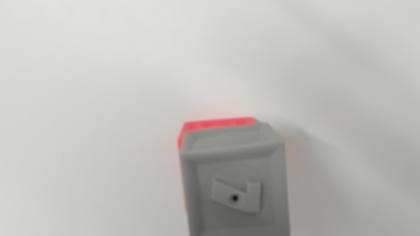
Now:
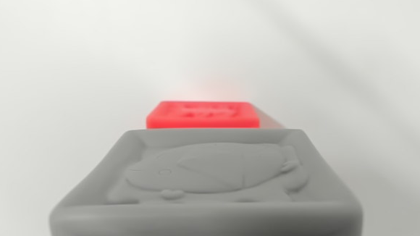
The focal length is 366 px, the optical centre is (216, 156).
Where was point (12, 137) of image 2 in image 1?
[72, 159]
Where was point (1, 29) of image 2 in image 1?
[60, 78]
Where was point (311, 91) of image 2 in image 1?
[299, 104]
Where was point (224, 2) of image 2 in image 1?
[227, 44]
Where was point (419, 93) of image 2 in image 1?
[385, 98]
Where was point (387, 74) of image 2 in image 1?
[357, 86]
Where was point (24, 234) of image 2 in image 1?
[85, 233]
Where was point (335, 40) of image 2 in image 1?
[314, 64]
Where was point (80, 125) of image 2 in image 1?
[123, 145]
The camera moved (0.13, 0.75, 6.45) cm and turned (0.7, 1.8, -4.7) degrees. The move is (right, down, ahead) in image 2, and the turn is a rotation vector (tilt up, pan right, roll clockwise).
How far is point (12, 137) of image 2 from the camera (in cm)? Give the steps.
In image 1: (72, 159)
Lens distortion: small
Without the rotation = (72, 159) rotated by (-0.7, -1.8, 4.7) degrees = (59, 151)
Shift in x = 59 - 12 = 47 px
Pixels from centre = 59 - 216 = -157 px
Depth = (focal length * move right - pixels from centre * move ahead) / shift = (366 * 0.13 - (-157) * 6.45) / 47 = (47.58 - (-1012.65)) / 47 = 1060.23 / 47 = 22.6 cm
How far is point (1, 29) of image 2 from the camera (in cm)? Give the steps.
In image 1: (60, 78)
Lens distortion: small
Without the rotation = (60, 78) rotated by (-0.7, -1.8, 4.7) degrees = (54, 69)
Shift in x = 54 - 1 = 53 px
Pixels from centre = 54 - 216 = -162 px
Depth = (focal length * move right - pixels from centre * move ahead) / shift = (366 * 0.13 - (-162) * 6.45) / 53 = (47.58 - (-1044.9)) / 53 = 1092.48 / 53 = 20.6 cm
